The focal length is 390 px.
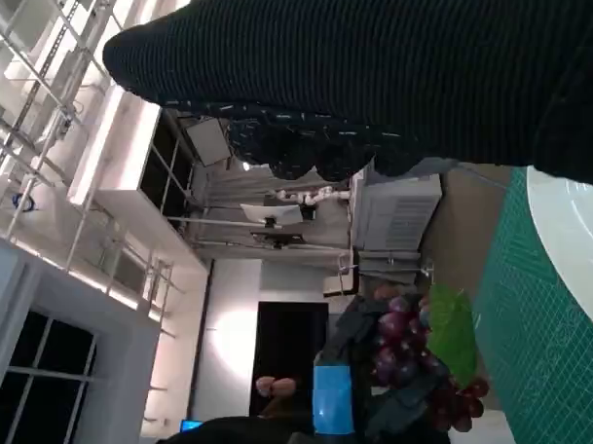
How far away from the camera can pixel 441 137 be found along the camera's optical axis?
6.5 cm

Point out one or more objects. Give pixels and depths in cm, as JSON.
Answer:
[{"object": "glove", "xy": [370, 72], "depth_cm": 6.3}, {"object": "grapes", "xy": [409, 353], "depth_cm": 30.2}]

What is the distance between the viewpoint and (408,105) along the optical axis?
2.49 inches

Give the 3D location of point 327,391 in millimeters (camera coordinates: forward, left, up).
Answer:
(297, -23, -128)

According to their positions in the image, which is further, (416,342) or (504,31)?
(416,342)

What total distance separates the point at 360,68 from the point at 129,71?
1.82 inches

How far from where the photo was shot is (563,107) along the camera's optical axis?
0.053m

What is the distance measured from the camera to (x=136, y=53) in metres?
0.075

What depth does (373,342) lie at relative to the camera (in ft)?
1.055

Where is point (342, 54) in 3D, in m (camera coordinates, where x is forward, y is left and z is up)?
(0.064, -0.008, 0.028)

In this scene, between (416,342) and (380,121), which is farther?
(416,342)

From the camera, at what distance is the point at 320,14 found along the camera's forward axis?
0.065m

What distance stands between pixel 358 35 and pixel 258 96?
0.80 inches

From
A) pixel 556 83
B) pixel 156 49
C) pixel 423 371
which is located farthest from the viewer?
pixel 423 371

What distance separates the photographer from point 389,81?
0.206ft

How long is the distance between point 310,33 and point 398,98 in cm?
1.8

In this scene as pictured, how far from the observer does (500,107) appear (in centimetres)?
5.8

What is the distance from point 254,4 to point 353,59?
2.2 centimetres
